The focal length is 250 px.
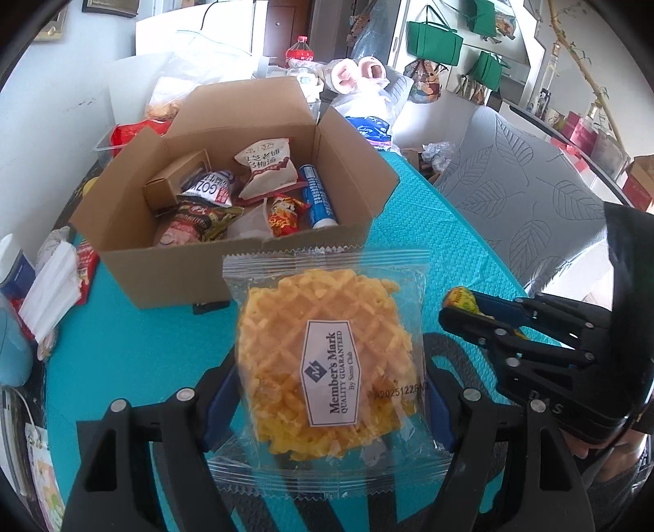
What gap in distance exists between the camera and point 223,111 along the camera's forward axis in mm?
313

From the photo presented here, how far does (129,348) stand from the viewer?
0.178m

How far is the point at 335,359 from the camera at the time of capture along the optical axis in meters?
0.092

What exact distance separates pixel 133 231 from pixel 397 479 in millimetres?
337

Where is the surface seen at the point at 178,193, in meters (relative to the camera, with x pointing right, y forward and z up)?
(-0.168, 0.239, 0.095)

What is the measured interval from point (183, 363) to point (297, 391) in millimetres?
153

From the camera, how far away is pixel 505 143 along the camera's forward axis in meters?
0.424

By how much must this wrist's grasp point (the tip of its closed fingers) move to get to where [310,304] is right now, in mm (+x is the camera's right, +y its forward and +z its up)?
(-6, -27, 24)

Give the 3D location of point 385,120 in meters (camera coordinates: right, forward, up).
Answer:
(0.136, 0.482, 0.358)

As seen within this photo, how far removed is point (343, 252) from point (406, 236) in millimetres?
227

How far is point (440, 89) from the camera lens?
4.681 feet

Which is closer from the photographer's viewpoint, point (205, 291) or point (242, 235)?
point (205, 291)

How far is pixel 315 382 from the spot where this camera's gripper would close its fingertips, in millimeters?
44

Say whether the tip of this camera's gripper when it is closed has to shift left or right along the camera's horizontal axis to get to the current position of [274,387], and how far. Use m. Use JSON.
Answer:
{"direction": "left", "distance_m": 0.019}

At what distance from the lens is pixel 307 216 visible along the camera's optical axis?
28.7 cm

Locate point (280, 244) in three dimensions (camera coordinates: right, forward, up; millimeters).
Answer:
(-32, 176, 23)

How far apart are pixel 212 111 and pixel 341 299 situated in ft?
1.287

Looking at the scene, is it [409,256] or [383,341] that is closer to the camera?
[383,341]

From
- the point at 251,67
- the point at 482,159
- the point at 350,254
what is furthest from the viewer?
the point at 482,159

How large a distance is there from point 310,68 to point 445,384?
26.19 inches

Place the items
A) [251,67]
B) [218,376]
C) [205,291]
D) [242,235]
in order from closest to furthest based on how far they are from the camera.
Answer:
[218,376], [205,291], [242,235], [251,67]

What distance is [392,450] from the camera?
0.287 ft

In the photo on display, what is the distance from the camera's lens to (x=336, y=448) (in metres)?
0.080

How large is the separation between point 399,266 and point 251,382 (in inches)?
3.40

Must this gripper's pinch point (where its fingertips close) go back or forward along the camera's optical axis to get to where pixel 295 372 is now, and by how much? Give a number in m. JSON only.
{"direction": "back", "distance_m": 0.042}

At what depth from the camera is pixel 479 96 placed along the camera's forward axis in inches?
61.52

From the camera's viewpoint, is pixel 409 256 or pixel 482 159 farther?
pixel 482 159
